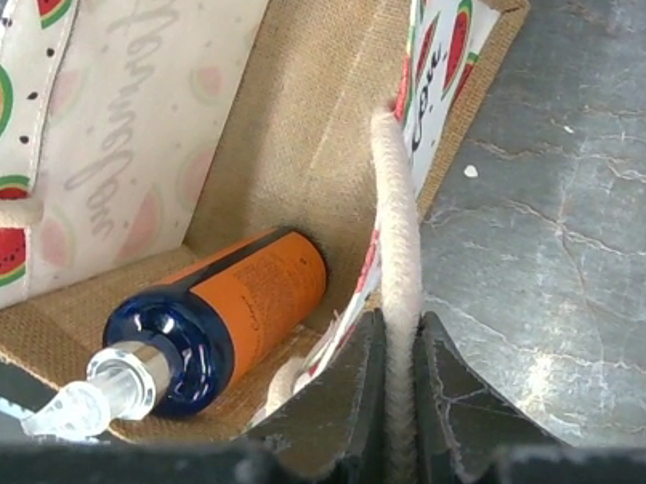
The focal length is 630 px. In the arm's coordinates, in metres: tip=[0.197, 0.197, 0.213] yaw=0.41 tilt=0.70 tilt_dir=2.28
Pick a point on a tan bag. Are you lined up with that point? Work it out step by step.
Tan bag: pixel (292, 165)
Spot straight below the gripper: (494, 211)
Error right in the image ≈ -0.113 m
Error up in the image ≈ 0.023 m
Image right, in the arm's axes = (cos(yaw), sin(yaw)) = (cos(0.41), sin(0.41)) = (0.917, 0.399)
Image up, in the arm's axes = (-sin(yaw), cos(yaw)) = (-0.399, 0.917)
Move = error right · image right + error up · image up = -0.113 · (0.917, 0.399) + 0.023 · (-0.399, 0.917) = (-0.113, -0.024) m
Goal = tip + move = (0.197, 0.197) + (-0.113, -0.024) = (0.084, 0.173) m
Length of the move = √((-0.113)² + (-0.024)²) = 0.116 m
Lined up (within 0.02 m)? 0.116 ≥ 0.02, so no
